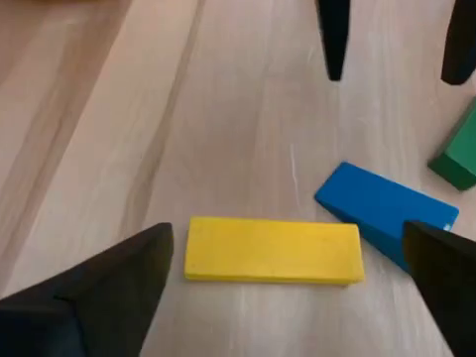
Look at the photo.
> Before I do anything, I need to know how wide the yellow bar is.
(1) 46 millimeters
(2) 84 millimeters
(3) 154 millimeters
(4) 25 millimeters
4
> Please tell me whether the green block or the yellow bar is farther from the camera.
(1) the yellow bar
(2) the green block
2
